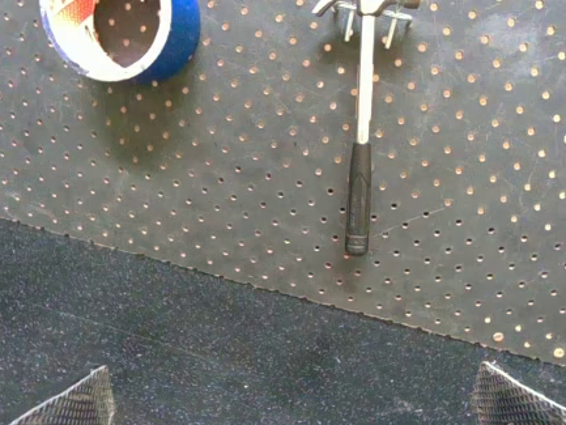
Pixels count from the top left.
sideways move needed to align with the blue tape roll at <156, 60>, in inches? Reply in plain English.
Roughly 3.8 in to the left for the blue tape roll at <156, 60>.
L/R offset to the pegboard at <541, 246> from the tips, in inches? Reply in plain English.
7.3 in to the right.
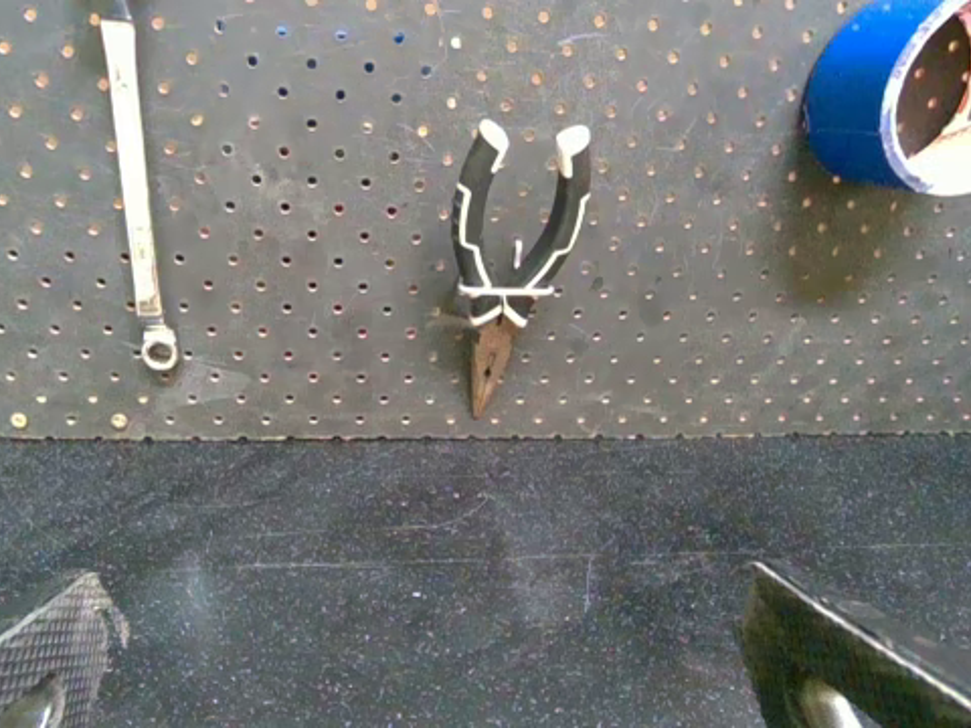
sideways move needed to align with the pegboard at <787, 302>, in inches? Reply in plain English.
Roughly 7.8 in to the right for the pegboard at <787, 302>.
L/R offset to the wrench at <162, 336> from the tips, in inches? Reply in plain English.
5.5 in to the left.
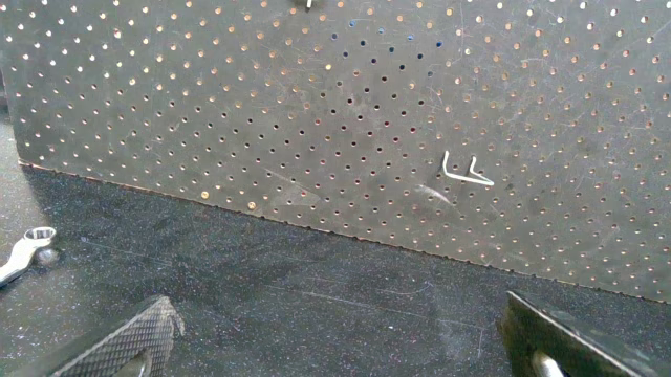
sideways move needed to align with the pegboard at <268, 109>, in inches? Reply in plain English.
Roughly 2.9 in to the left for the pegboard at <268, 109>.
L/R offset to the silver wrench at <38, 237> from the tips, in inches? Reply in plain English.
10.3 in to the left.
